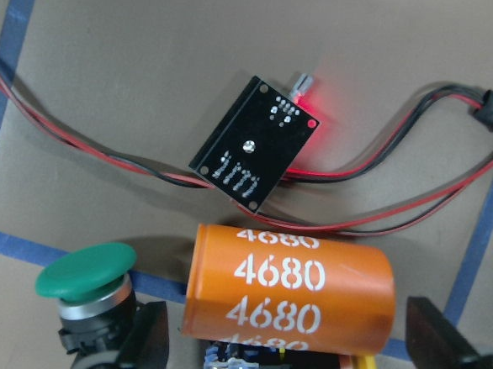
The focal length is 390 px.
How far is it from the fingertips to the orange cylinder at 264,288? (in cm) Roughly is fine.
2 cm.
